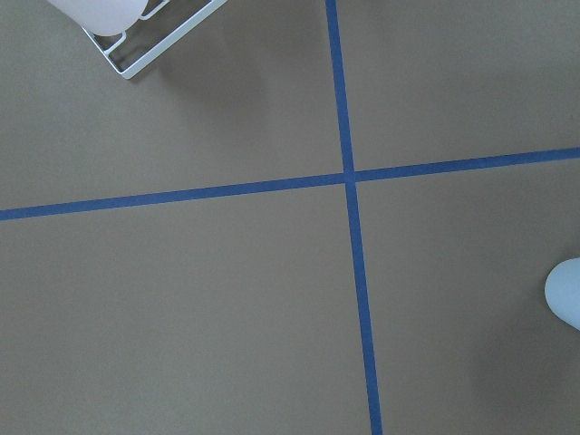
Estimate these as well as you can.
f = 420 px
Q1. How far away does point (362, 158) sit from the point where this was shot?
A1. Roughly 39.3 cm from the viewpoint.

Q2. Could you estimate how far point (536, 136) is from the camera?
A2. Roughly 38.1 cm.

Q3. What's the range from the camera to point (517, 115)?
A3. Roughly 38.3 cm.

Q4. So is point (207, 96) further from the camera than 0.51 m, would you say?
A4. no

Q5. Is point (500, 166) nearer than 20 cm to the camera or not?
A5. no

